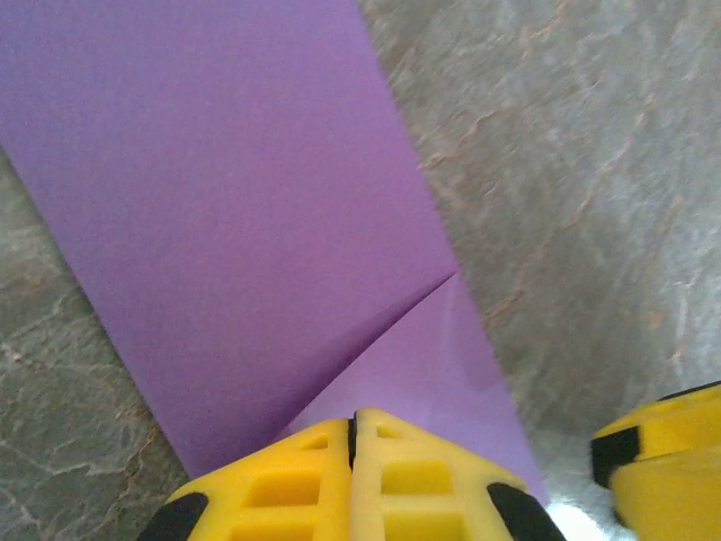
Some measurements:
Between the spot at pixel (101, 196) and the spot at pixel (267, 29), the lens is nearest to the spot at pixel (101, 196).
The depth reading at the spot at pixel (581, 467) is 17cm.
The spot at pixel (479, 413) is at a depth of 14cm.
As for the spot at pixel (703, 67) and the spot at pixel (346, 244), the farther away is the spot at pixel (703, 67).
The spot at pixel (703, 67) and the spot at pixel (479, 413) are 26cm apart.
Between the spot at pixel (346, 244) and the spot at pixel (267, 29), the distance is 6cm.
